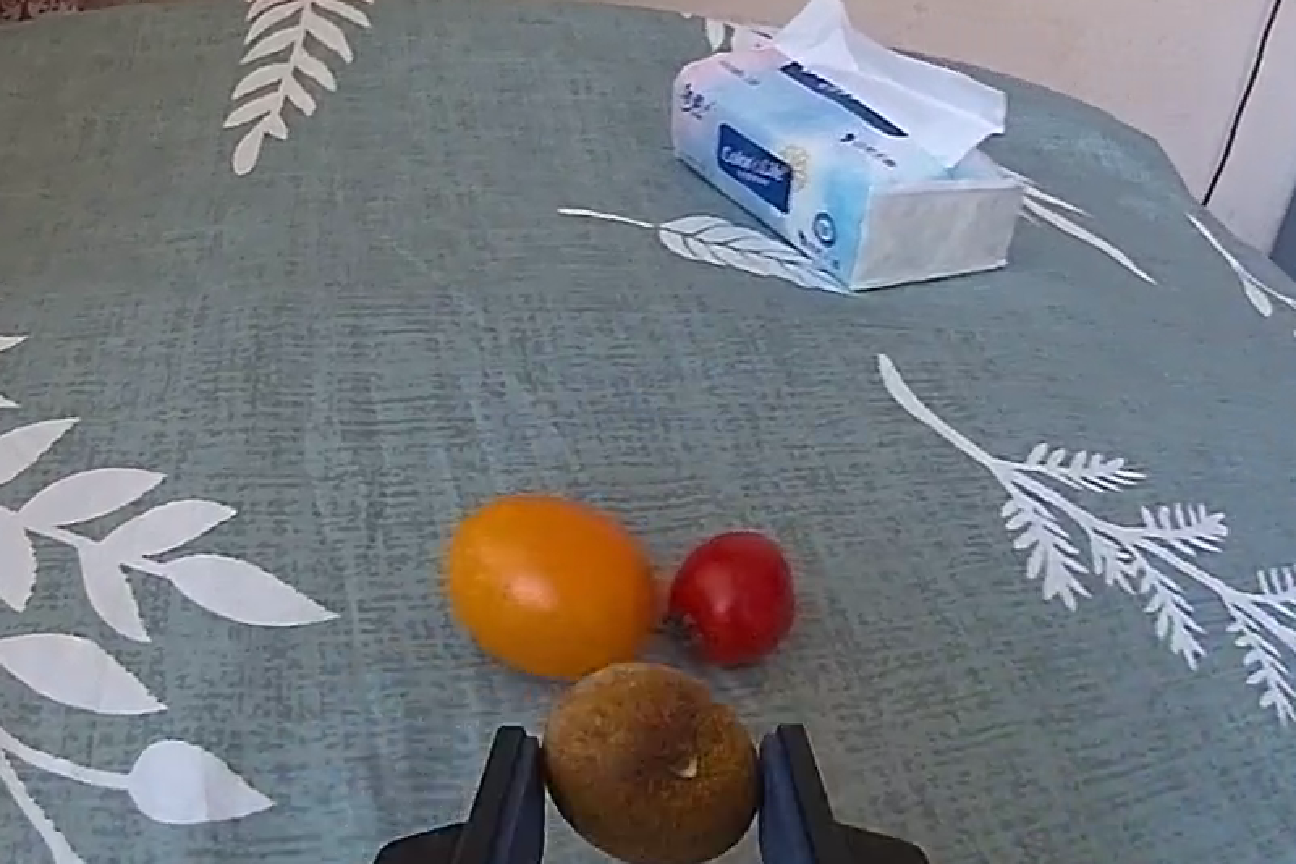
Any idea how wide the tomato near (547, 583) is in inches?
1.7 inches.
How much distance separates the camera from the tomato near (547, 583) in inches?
7.7 inches.
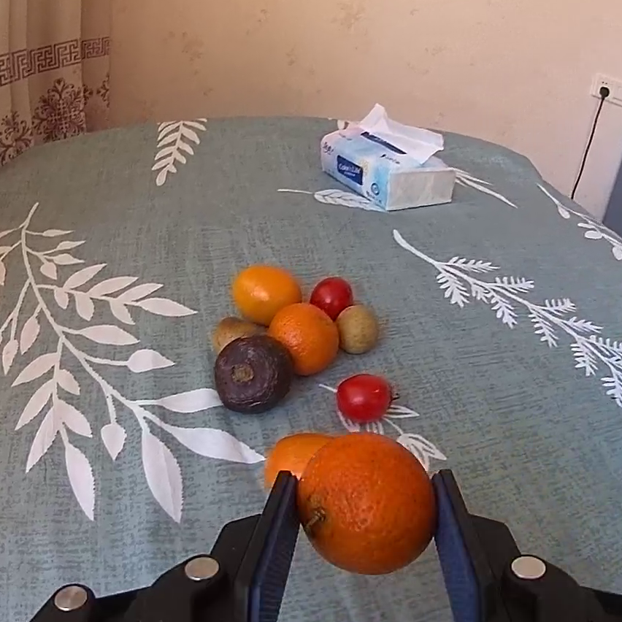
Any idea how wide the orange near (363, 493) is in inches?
1.3 inches.
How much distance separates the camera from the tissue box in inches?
16.2 inches.
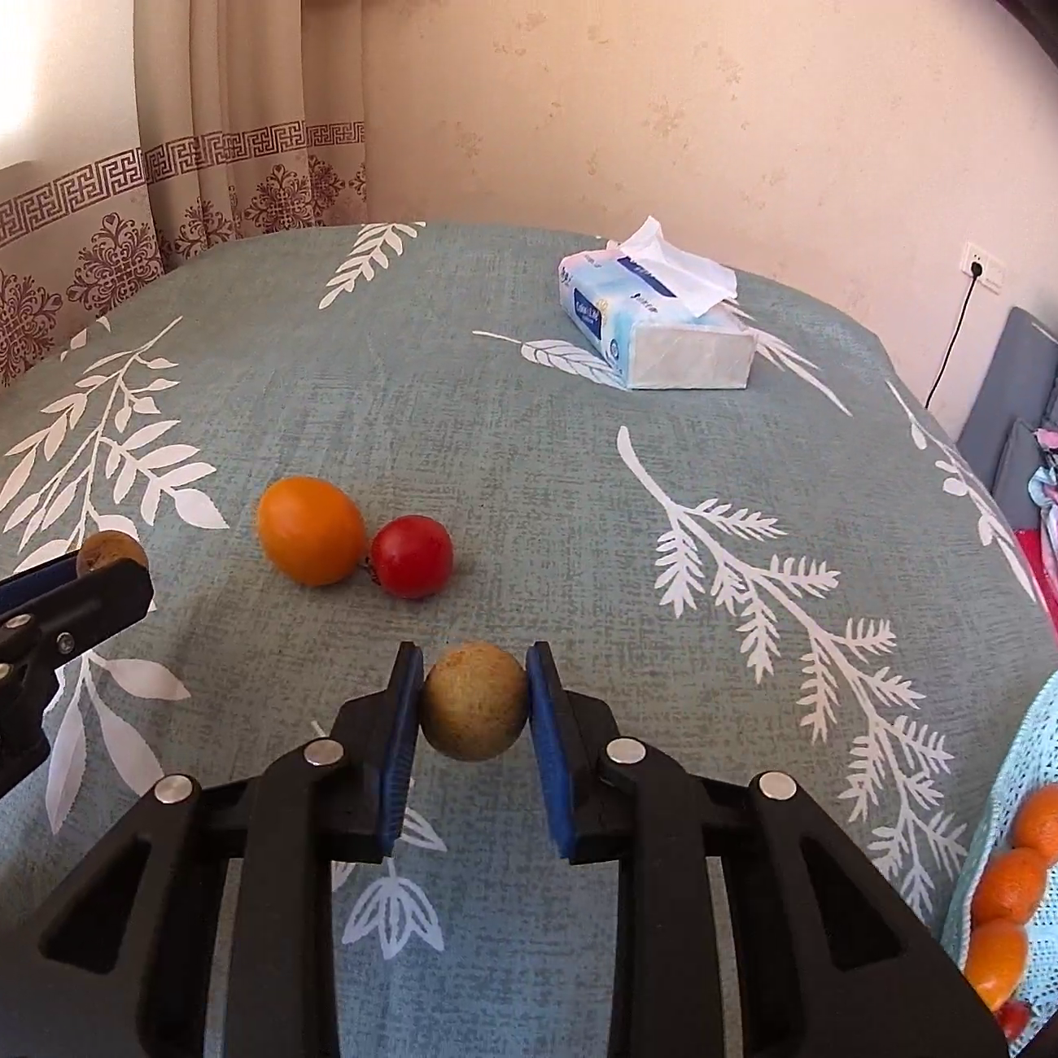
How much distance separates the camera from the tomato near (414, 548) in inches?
6.6 inches.
